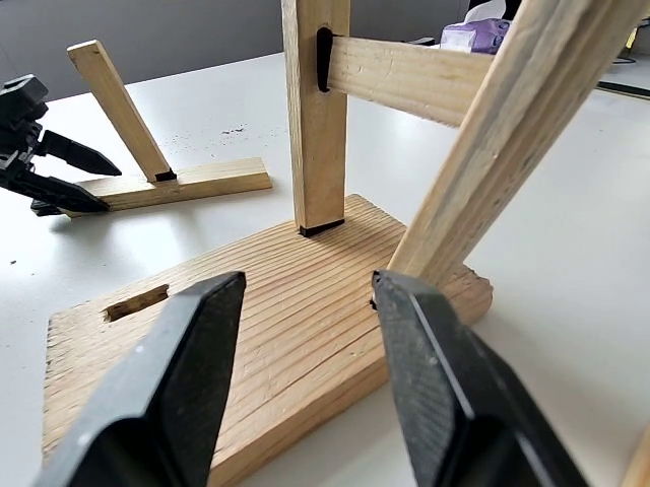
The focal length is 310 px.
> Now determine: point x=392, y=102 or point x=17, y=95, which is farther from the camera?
point x=17, y=95
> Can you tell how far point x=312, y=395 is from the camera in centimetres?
13.7 centimeters
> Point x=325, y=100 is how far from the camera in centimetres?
18.3 centimeters
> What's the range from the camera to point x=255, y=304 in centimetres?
17.9 centimeters
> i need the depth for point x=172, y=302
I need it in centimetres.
7.5 centimeters
